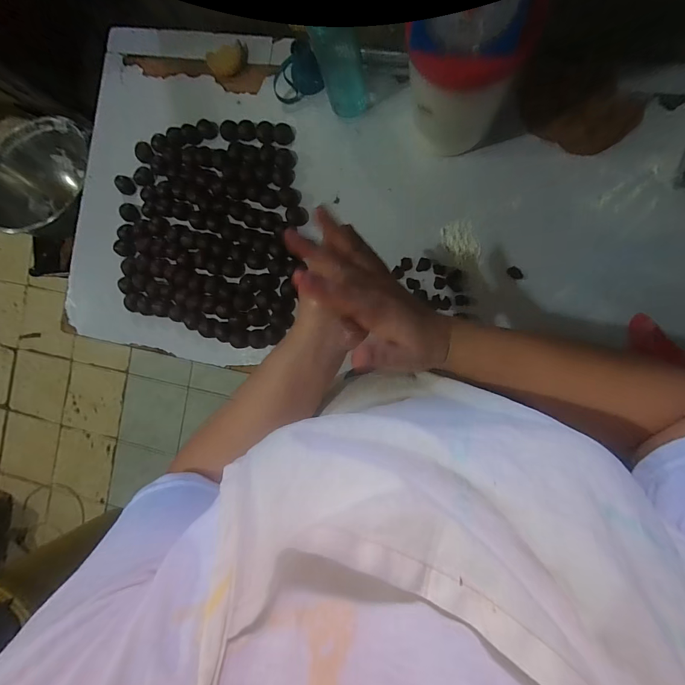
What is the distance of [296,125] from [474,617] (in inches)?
29.85

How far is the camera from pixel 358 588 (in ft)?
0.56

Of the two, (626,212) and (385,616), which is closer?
(385,616)

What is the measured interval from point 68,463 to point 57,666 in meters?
2.11

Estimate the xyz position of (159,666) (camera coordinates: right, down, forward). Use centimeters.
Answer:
(-7.8, 13.8, 15.0)

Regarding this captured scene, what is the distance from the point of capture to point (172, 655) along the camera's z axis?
6.06 inches

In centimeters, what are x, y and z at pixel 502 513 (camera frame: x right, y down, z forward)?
(8.2, 8.8, 18.1)

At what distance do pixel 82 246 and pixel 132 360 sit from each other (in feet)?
3.07

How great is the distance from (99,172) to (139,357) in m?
1.00

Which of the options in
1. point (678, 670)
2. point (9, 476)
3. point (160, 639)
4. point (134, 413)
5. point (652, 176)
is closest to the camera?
point (678, 670)

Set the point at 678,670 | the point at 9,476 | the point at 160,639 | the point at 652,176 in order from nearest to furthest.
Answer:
the point at 678,670
the point at 160,639
the point at 652,176
the point at 9,476

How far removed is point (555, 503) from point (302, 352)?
0.23 metres

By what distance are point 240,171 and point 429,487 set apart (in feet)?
2.29

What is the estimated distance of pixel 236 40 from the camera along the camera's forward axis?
0.68m

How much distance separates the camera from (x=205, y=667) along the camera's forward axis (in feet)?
0.48

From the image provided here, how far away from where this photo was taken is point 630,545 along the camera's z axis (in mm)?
162

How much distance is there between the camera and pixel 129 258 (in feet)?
2.45

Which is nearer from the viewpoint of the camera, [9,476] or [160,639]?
[160,639]

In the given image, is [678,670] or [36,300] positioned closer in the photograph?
[678,670]

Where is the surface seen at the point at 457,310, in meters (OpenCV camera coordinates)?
(0.207, -0.057, 0.636)

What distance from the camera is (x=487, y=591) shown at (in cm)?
15.6

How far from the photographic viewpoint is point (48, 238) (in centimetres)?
91.9

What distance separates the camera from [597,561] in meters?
0.16
